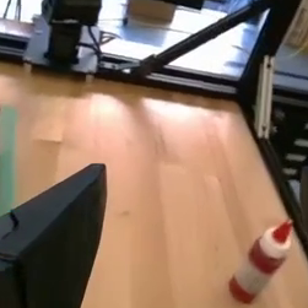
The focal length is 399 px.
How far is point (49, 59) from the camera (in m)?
0.70
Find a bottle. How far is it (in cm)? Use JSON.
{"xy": [260, 261], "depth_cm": 40.3}
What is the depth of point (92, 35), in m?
0.75
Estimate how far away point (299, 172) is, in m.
0.92
